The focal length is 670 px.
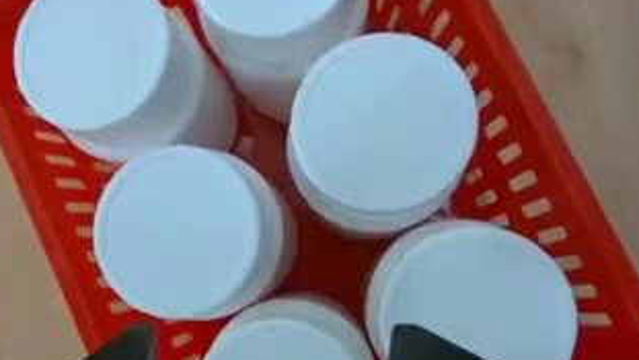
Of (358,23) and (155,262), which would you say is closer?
(155,262)

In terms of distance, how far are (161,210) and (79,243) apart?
0.092 ft

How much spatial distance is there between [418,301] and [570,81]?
0.371ft

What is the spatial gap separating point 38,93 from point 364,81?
0.07 metres

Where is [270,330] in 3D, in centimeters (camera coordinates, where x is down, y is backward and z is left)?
(3.3, -14.6, 1.1)

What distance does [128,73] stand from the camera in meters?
0.15

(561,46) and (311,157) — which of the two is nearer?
(311,157)

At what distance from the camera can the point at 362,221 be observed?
0.482ft

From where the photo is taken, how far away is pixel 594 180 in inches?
8.75

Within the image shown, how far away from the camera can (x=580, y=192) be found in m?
0.15

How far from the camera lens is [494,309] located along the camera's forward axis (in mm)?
145

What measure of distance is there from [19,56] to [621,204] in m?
0.18

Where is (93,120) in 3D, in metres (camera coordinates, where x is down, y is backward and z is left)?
(-0.014, -0.146, 0.051)

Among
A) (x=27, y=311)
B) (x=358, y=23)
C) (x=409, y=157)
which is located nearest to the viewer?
(x=409, y=157)

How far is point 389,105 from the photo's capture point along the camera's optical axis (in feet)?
0.46

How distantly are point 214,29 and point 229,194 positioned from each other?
0.04 metres

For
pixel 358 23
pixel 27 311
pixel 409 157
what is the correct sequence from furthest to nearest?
pixel 27 311 > pixel 358 23 > pixel 409 157

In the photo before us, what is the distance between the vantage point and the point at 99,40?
147 mm

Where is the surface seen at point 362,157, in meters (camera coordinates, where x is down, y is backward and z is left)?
(-0.004, -0.139, -0.008)

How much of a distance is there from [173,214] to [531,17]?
14.2cm

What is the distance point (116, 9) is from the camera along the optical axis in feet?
0.48

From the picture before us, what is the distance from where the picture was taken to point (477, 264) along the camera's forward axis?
0.15 m
